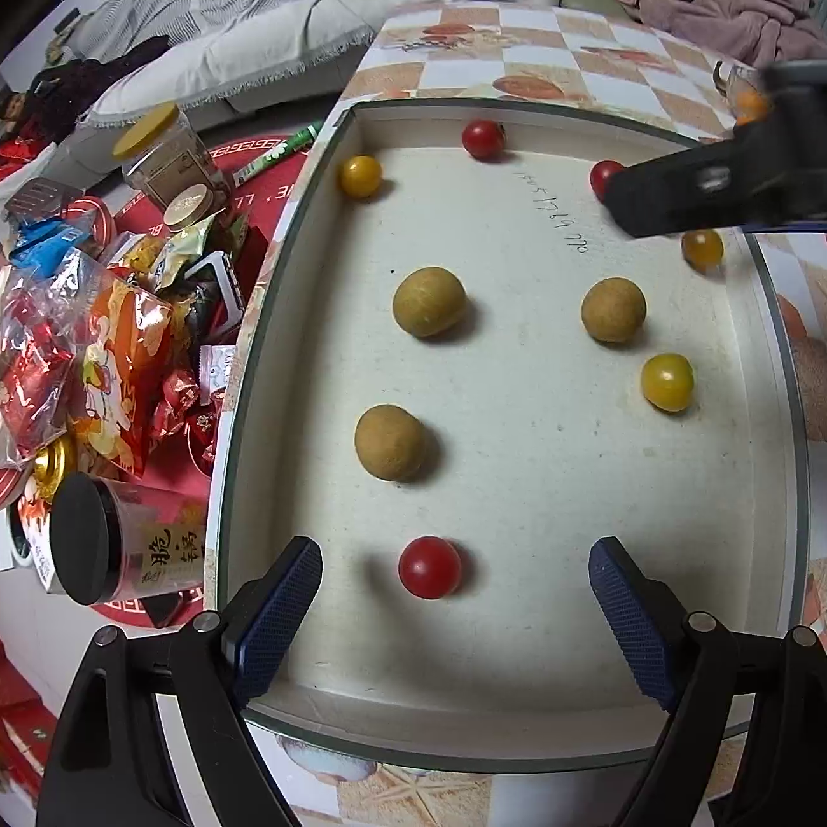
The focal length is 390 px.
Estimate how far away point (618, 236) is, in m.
0.16
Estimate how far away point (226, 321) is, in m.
0.31
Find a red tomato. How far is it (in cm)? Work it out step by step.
Pixel: (429, 565)
Edges: (397, 567), (462, 567)
Apparent span = 462 − 397 = 65 px
Actual span ≈ 2.1 cm
Depth = focal length × actual span / apparent span = 390 × 2.1 / 65 = 12.6 cm
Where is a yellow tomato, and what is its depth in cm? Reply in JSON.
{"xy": [361, 177], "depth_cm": 15.9}
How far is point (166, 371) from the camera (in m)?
0.29
